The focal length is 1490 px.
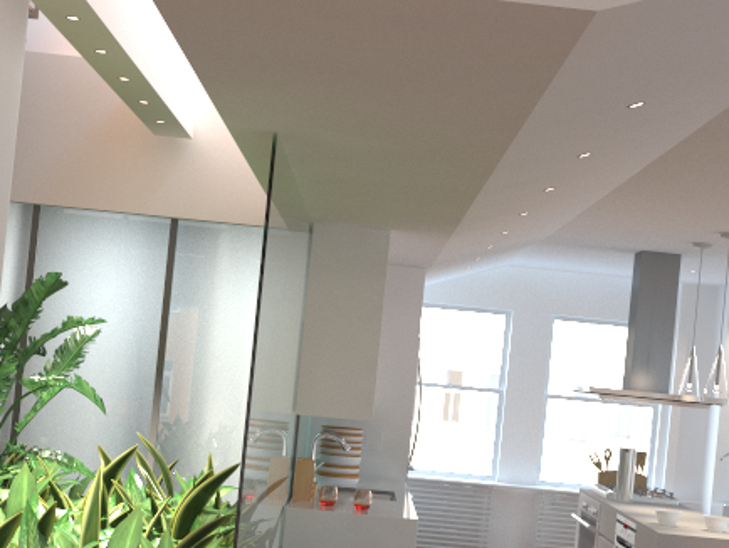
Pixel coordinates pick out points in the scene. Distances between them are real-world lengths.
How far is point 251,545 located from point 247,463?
25.2 inches

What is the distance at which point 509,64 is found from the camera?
336 centimetres

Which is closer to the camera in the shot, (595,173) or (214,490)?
(595,173)

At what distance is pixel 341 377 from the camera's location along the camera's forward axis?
24.9ft

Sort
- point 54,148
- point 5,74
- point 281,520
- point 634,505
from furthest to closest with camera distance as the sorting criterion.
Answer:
point 634,505
point 54,148
point 281,520
point 5,74

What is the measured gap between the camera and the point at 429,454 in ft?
41.8

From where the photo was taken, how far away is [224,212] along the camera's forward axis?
8224 millimetres

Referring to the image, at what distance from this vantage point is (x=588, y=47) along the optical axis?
3.17 m

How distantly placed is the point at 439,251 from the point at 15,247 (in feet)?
7.78

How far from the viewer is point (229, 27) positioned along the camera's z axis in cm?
329

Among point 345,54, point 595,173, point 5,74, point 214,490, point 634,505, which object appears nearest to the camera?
point 345,54

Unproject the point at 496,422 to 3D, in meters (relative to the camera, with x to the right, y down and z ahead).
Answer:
(1.14, 1.28, 12.73)

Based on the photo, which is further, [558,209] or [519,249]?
[519,249]

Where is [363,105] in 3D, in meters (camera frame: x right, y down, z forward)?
(0.00, -0.46, 4.08)

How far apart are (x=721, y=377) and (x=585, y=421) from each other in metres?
4.38

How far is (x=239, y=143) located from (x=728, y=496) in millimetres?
8101

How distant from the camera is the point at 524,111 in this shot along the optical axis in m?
3.93

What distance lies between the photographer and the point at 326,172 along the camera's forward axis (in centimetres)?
559

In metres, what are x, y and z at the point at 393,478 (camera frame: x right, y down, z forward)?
(0.20, 1.38, 10.04)

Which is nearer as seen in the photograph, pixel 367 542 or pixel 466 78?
pixel 466 78

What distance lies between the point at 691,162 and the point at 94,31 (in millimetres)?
2429

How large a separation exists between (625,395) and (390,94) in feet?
20.3

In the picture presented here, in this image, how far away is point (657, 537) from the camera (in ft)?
25.5
